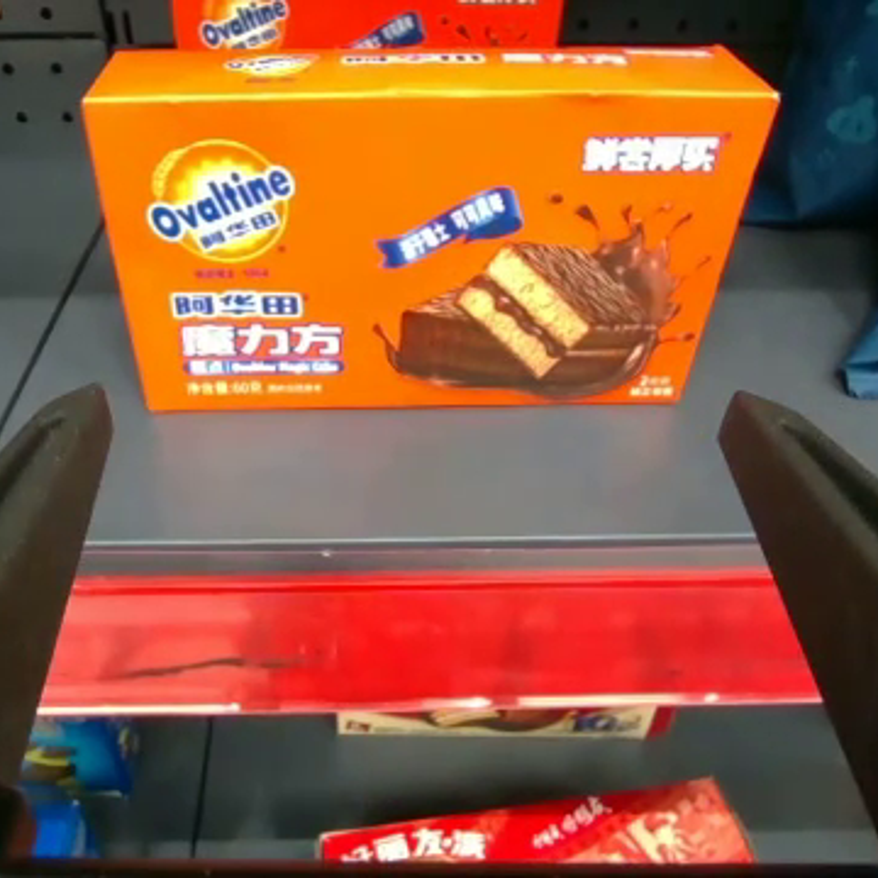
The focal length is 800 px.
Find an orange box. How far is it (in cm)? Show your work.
Position in the image: (425, 228)
Endpoints: (109, 231), (736, 226)
Apparent span = sqrt((736 - 109)^2 + (231 - 226)^2) = 627 px
True span ≈ 18.4 cm
Distance = focal length * true span / apparent span = 800 * 18.4 / 627 = 23.5 cm
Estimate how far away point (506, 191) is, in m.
0.227
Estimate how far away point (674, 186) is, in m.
0.227
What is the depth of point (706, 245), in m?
0.239
